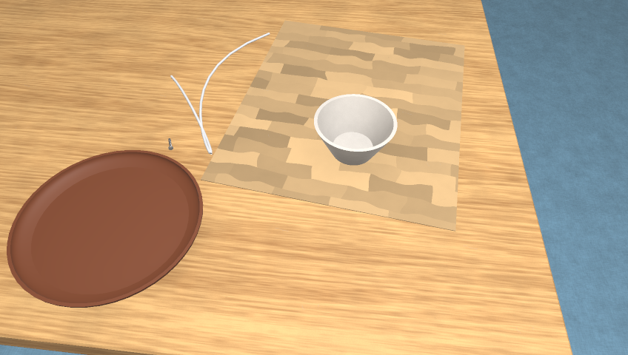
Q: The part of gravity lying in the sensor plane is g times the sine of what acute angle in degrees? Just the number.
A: 40
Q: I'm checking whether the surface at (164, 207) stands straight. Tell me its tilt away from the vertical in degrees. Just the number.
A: 90
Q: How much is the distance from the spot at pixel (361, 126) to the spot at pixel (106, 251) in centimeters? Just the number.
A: 31.8
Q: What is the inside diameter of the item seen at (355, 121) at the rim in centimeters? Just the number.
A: 8.7
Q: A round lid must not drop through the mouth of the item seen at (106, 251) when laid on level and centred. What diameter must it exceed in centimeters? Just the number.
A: 18.7
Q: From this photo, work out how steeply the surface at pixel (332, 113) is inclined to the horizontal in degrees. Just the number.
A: 65
